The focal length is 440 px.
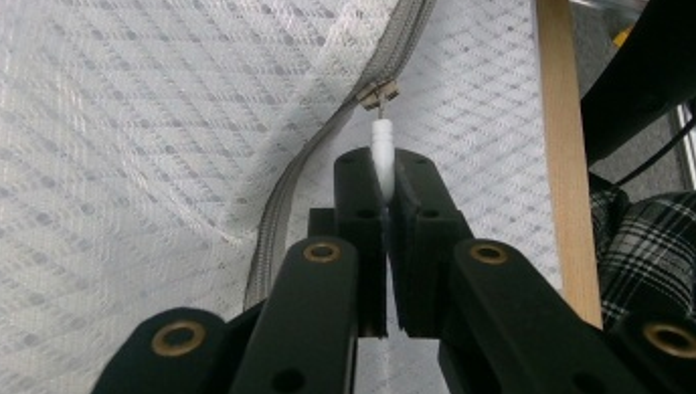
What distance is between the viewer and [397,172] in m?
0.101

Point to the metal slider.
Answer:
(381,93)

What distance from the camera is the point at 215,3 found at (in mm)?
150

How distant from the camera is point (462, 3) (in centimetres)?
18.6

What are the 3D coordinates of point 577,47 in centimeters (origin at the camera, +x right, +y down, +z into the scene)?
(65.7, -42.9, 124.8)

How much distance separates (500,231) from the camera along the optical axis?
0.162m

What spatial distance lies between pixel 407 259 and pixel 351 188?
0.064ft

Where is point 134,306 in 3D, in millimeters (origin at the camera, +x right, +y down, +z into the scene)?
(-61, 31, 126)

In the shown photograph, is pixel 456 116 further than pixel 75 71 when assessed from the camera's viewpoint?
Yes

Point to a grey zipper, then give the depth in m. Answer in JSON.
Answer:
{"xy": [272, 221], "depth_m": 0.139}

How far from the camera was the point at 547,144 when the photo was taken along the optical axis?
0.192 meters

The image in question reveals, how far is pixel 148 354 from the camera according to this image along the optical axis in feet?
0.185

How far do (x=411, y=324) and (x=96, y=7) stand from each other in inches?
5.64

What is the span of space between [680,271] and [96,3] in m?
0.299

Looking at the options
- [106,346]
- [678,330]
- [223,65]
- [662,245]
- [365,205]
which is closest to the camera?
[678,330]

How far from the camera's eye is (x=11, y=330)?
113 millimetres

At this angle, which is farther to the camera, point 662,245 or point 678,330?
point 662,245

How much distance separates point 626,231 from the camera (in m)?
0.267

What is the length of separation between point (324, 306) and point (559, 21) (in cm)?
21.4
